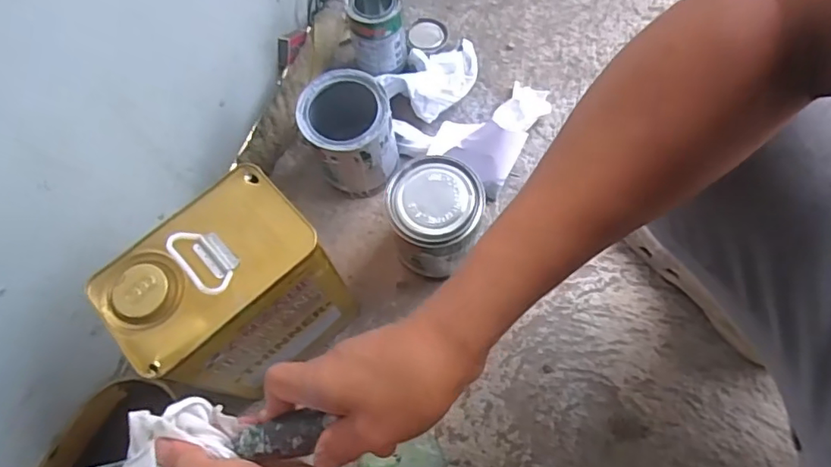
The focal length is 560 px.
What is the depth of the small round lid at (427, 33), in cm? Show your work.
Endpoints: (407, 35), (448, 35)
Real size ≈ 6.0 cm
Size in the image = 448 − 407 = 41 px
Distance = focal length × real size / size in the image = 560 × 6.0 / 41 = 82.0 cm
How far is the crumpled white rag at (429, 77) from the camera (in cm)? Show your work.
Endpoints: (388, 98), (465, 38)
Real size ≈ 13.5 cm
Size in the image = √((465 − 388)² + (98 − 38)²) = 98 px
Distance = focal length × real size / size in the image = 560 × 13.5 / 98 = 77.1 cm
